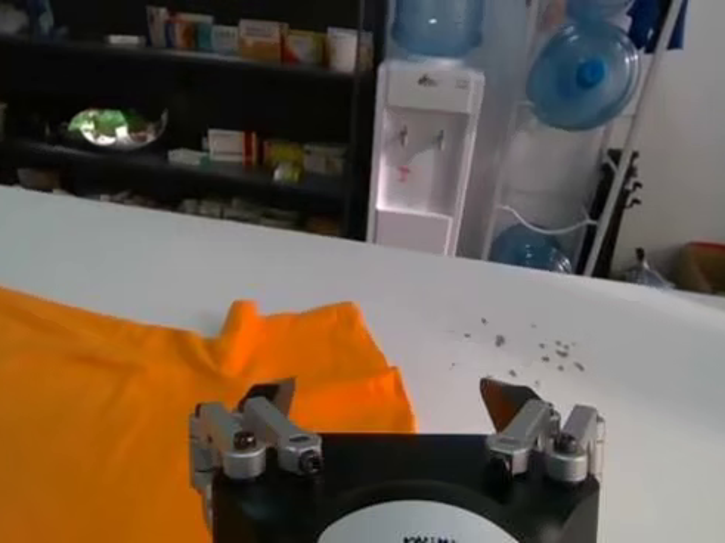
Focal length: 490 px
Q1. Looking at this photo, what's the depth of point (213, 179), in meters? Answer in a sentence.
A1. Point (213, 179) sits 1.731 meters from the camera.

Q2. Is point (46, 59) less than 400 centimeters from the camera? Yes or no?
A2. Yes

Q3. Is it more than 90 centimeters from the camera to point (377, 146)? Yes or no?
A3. Yes

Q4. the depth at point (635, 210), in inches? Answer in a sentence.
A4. The range from the camera to point (635, 210) is 68.1 inches.

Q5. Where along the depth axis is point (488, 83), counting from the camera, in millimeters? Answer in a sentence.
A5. From where the picture was taken, point (488, 83) is about 1593 millimeters away.

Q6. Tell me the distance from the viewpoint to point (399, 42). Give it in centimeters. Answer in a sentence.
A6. In camera coordinates, point (399, 42) has a depth of 142.7 centimeters.

